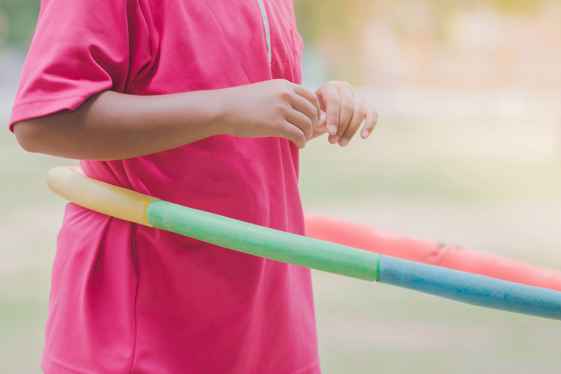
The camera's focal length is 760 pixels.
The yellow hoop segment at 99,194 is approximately 0.026 m in width.
